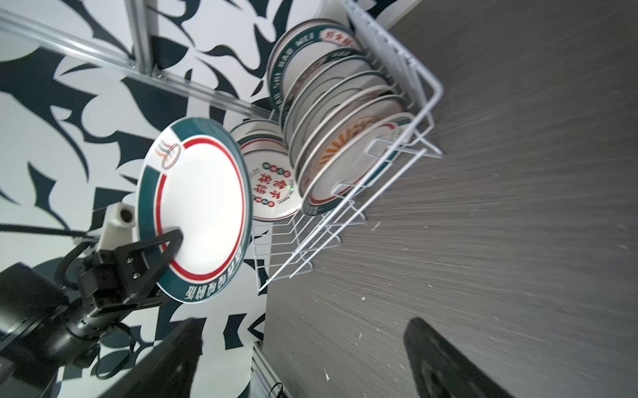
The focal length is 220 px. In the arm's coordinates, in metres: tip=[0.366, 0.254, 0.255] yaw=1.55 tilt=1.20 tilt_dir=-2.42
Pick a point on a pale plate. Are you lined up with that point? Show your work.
Pale plate: pixel (273, 185)
Where the gripper would land if lowered straight down: (530, 301)
Gap right in the picture ≈ -0.361 m
Gap up in the picture ≈ 0.197 m
Picture right, in the arm's axes = (cos(yaw), sin(yaw)) = (cos(1.55), sin(1.55)) = (0.021, 1.000)
Picture up, in the arm's axes = (-sin(yaw), cos(yaw)) = (-1.000, 0.021)
Move = gap right × picture right + gap up × picture up = -0.361 × (0.021, 1.000) + 0.197 × (-1.000, 0.021) = (-0.205, -0.357) m
New position = tip + move = (0.366, 0.254) + (-0.205, -0.357) = (0.161, -0.103) m
Distance to move = √((-0.205)² + (-0.357)²) = 0.412 m
Lined up (within 0.02 m)? 0.412 ≥ 0.02, so no
